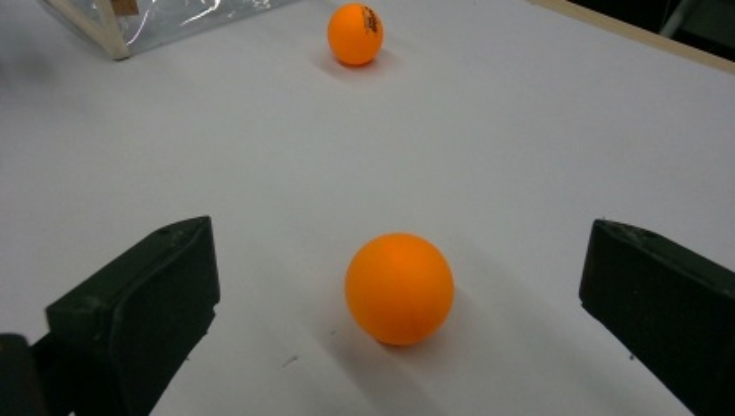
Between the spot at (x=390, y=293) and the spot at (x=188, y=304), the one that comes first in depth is the spot at (x=188, y=304).
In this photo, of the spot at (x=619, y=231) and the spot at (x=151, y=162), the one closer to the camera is the spot at (x=619, y=231).
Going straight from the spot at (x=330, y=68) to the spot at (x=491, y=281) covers 19 centimetres.
